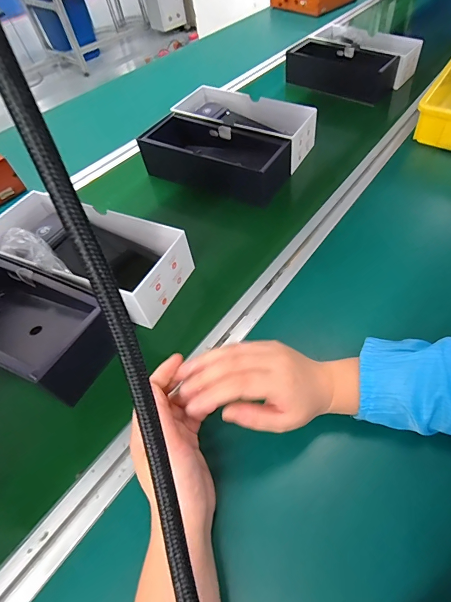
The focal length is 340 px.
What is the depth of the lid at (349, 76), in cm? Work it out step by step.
Edges: (286, 59), (394, 82)
Physical size ≈ 27.7 cm
Size in the image = √((394 - 286)² + (82 - 59)²) = 110 px
Depth = focal length · physical size / size in the image = 340 · 27.7 / 110 = 85.6 cm
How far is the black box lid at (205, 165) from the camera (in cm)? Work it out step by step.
Edges: (137, 138), (290, 176)
Physical size ≈ 28.9 cm
Size in the image = √((290 - 137)² + (176 - 138)²) = 158 px
Depth = focal length · physical size / size in the image = 340 · 28.9 / 158 = 62.2 cm
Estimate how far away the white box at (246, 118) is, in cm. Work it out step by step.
Edges: (200, 86), (313, 147)
Physical size ≈ 25.9 cm
Size in the image = √((313 - 200)² + (147 - 86)²) = 128 px
Depth = focal length · physical size / size in the image = 340 · 25.9 / 128 = 68.8 cm
